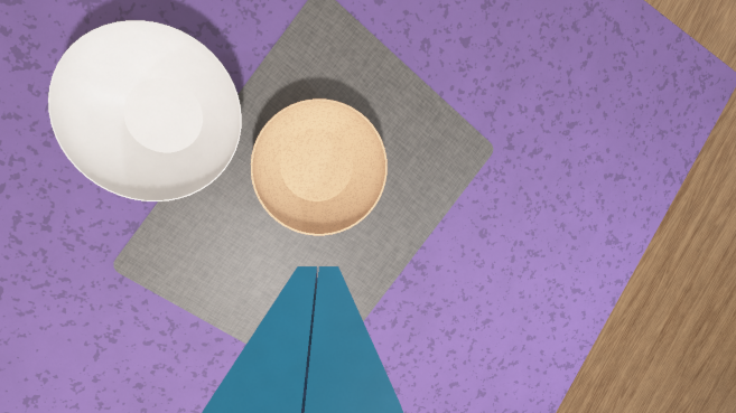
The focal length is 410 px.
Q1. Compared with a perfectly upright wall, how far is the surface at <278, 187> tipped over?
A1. 48 deg

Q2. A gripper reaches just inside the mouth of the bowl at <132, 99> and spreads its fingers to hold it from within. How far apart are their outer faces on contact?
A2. 7.0 inches

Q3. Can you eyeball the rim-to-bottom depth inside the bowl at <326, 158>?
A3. 1.7 inches

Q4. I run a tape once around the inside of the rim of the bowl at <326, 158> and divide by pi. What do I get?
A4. 6.1 inches

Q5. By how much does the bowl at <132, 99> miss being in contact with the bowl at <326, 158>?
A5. 0.7 inches

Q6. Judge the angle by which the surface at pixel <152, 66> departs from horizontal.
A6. 41 deg

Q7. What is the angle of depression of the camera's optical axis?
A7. 72 deg

